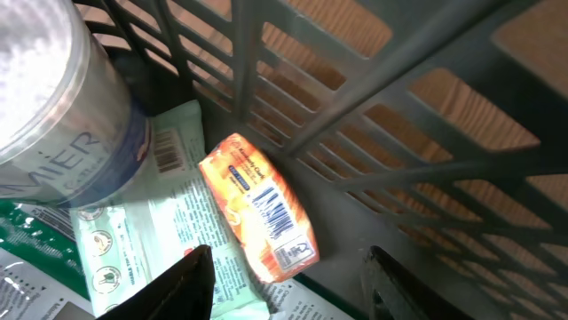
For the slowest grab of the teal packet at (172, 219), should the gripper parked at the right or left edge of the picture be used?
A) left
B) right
B

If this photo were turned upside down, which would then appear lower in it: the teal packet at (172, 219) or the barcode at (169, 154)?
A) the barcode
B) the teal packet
A

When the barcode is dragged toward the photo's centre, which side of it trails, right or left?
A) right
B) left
B

